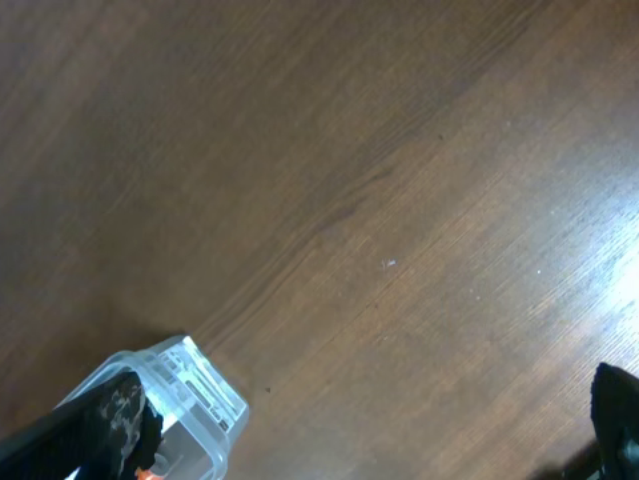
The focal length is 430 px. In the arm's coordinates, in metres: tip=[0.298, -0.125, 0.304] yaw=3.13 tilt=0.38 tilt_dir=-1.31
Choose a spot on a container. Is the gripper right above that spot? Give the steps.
Container: at (203, 408)
Where the gripper would land: (389, 255)
Error right in the picture ≈ -0.158 m
Error up in the picture ≈ -0.131 m
Picture right, in the arm's axes = (cos(yaw), sin(yaw)) = (cos(3.13), sin(3.13)) = (-1.000, 0.012)
Picture up, in the arm's axes = (-sin(yaw), cos(yaw)) = (-0.012, -1.000)
Move = error right * picture right + error up * picture up = -0.158 * (-1.000, 0.012) + (-0.131) * (-0.012, -1.000) = (0.160, 0.129) m
Target = tip + move = (0.298, -0.125) + (0.160, 0.129) = (0.458, 0.004) m
Distance to move = sqrt(0.160^2 + 0.129^2) = 0.206 m
Lined up (within 0.02 m)? 0.206 >= 0.02, so no
